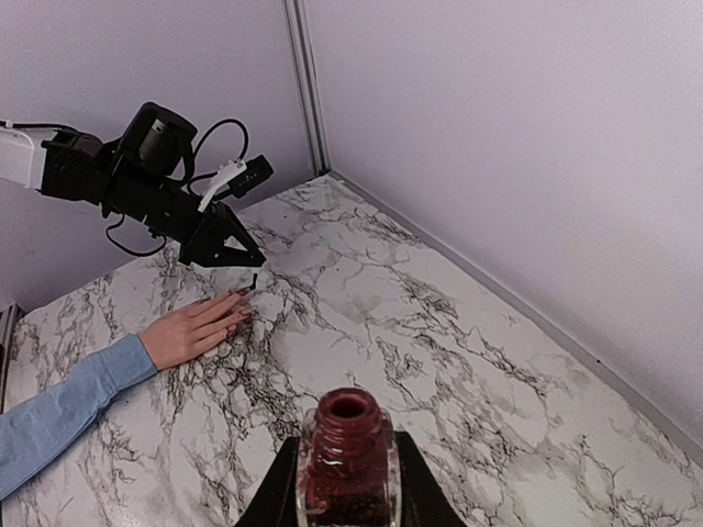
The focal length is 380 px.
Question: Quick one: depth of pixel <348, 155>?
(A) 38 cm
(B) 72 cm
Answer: B

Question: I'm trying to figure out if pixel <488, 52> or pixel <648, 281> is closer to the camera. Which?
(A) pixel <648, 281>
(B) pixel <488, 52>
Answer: A

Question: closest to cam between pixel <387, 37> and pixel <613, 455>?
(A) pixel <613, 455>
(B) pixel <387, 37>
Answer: A

